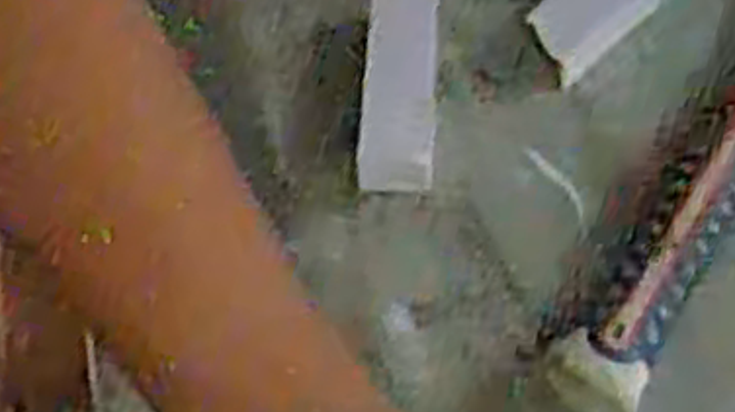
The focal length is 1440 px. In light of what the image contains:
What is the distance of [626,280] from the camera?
1.545 ft

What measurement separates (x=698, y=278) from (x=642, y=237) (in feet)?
0.076

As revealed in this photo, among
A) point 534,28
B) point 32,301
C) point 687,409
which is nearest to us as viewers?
point 32,301

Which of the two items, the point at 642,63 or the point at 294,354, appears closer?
the point at 294,354

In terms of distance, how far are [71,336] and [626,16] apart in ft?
0.947

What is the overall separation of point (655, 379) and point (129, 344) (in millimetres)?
171

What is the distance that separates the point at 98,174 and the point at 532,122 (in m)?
0.235

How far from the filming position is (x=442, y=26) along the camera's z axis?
644mm

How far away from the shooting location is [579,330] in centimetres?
46.6

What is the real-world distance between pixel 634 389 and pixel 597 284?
0.036m

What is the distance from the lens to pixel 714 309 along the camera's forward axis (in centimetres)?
48.1

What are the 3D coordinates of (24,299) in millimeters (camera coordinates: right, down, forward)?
(-93, 25, 393)

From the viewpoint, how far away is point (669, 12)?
1.926 ft

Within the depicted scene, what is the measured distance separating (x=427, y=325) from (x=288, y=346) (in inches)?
3.55

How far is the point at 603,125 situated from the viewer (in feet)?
1.909

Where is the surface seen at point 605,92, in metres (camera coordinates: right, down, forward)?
(0.096, -0.046, 0.582)

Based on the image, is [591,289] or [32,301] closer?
[32,301]

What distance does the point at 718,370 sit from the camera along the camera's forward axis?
47.1 cm

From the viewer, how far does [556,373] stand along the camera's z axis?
18.15 inches

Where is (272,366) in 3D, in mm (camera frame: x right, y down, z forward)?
(-26, 45, 404)

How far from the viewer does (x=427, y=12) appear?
0.618 m

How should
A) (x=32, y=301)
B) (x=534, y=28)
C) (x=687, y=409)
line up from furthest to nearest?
(x=534, y=28)
(x=687, y=409)
(x=32, y=301)

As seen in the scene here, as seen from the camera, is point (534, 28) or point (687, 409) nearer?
point (687, 409)
